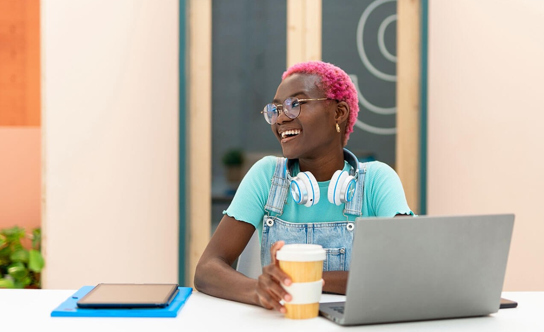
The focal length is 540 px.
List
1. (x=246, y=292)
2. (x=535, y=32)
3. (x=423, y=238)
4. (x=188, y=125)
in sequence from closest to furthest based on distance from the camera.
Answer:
(x=423, y=238)
(x=246, y=292)
(x=535, y=32)
(x=188, y=125)

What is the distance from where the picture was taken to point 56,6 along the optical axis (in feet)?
9.46

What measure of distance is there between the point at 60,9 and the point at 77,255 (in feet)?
4.40

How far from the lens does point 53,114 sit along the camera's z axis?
9.51 feet

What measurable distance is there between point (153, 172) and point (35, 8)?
1.11m

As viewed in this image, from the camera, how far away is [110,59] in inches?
117

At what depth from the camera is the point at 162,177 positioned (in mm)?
3067

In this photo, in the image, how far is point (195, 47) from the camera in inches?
124

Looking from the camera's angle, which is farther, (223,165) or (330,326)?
(223,165)

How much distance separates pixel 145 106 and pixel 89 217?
0.69 meters

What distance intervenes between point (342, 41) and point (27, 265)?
2181 mm

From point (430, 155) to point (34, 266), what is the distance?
2.30 m

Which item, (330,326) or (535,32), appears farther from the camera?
(535,32)

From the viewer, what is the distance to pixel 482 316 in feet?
3.67

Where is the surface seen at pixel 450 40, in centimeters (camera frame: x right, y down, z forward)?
(101, -72, 305)

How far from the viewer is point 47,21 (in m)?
2.88

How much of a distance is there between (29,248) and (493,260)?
265 cm

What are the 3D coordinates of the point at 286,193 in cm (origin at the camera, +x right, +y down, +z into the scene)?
(5, 9, 165)

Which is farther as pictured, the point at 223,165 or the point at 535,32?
the point at 223,165

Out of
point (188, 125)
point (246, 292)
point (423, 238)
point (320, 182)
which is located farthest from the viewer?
point (188, 125)

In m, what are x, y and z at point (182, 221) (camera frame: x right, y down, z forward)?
(-0.52, 0.32, 3.10)

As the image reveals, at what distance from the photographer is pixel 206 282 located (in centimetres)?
136

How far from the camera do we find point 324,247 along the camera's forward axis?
1609mm
